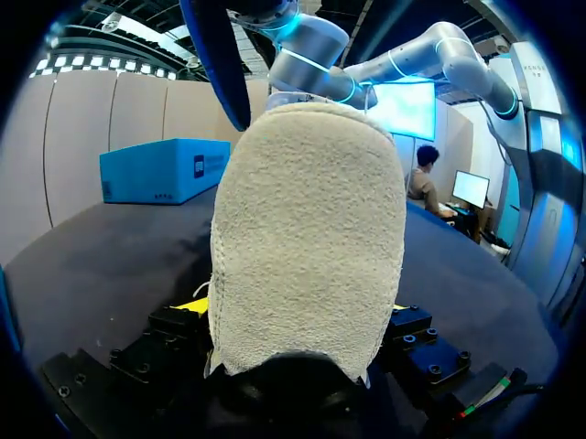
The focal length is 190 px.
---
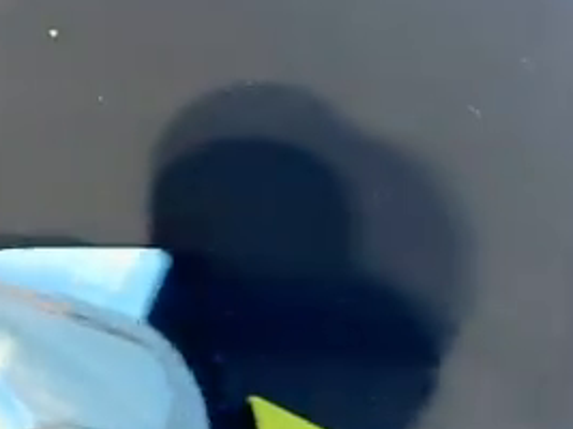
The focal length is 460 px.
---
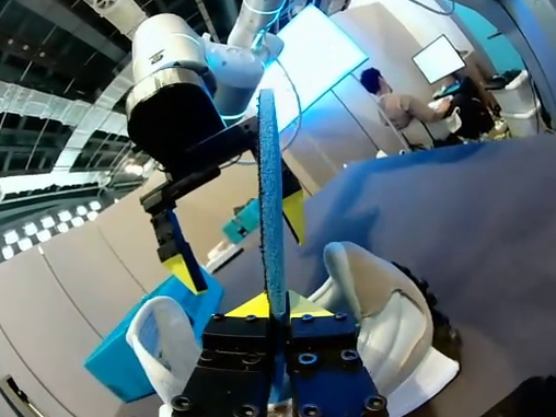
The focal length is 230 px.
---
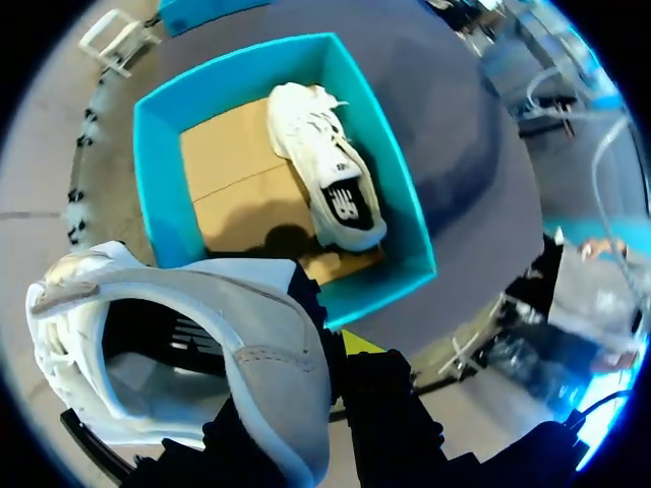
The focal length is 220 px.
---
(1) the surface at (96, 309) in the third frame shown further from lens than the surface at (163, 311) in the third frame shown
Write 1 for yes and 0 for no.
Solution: 1
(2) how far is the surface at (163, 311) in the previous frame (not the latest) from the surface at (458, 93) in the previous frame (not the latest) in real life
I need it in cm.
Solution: ~234.2 centimeters
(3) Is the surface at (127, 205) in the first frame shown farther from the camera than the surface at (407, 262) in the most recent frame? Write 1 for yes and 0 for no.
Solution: 1
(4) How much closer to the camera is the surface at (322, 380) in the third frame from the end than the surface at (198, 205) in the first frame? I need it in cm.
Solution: 21.8 centimeters
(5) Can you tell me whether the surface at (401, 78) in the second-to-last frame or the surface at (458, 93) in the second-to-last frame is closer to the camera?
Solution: The surface at (458, 93) in the second-to-last frame
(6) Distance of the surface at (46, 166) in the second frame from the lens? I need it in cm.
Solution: ~14.2 centimeters
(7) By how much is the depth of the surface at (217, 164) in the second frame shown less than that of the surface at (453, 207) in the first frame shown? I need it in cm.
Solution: 157.2 centimeters
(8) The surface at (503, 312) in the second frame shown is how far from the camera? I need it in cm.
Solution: ~15.8 centimeters
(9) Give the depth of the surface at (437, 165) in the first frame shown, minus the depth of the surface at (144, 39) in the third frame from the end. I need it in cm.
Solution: 165.5 centimeters
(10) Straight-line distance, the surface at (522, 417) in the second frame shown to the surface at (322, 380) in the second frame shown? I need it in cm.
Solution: ~9.2 centimeters
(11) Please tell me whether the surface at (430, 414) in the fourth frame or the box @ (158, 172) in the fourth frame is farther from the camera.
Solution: The surface at (430, 414) in the fourth frame
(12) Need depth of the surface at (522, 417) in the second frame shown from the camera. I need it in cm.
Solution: ~15.8 centimeters
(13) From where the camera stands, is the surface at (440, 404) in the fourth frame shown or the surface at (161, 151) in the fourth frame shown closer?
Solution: The surface at (161, 151) in the fourth frame shown
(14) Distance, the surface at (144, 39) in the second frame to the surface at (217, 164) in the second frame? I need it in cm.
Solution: ~5.4 centimeters
